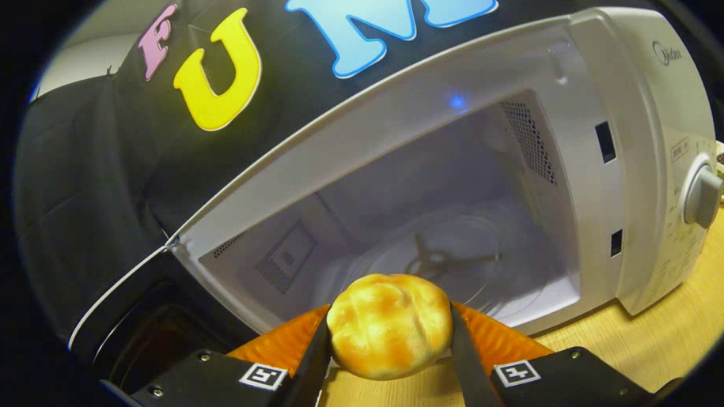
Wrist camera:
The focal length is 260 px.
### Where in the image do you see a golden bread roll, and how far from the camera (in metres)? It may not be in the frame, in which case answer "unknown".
(389, 335), 0.104 meters

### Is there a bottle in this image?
No.

